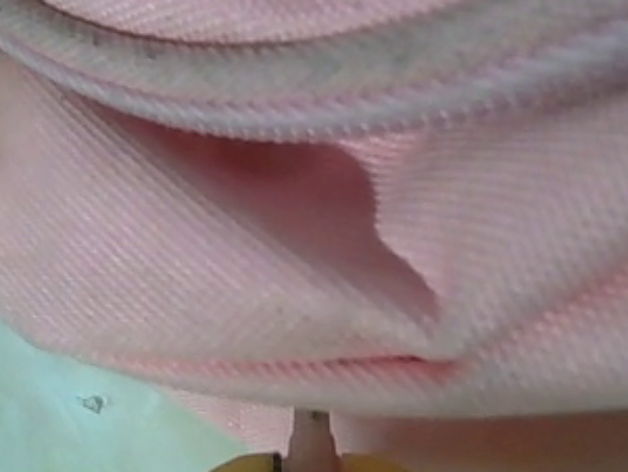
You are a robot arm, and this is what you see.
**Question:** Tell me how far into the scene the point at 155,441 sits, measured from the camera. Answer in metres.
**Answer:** I'd say 0.160 m.

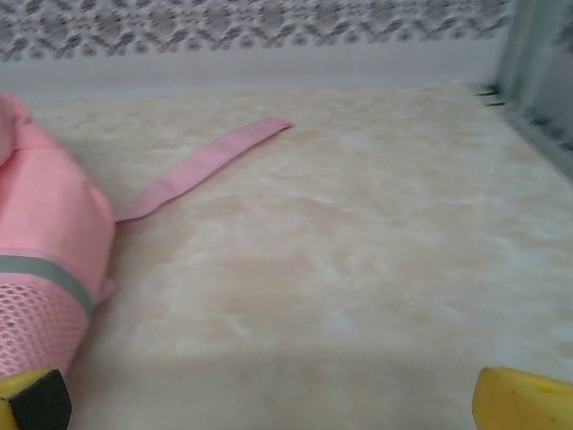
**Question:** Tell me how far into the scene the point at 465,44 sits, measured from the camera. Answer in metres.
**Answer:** I'd say 0.506 m.

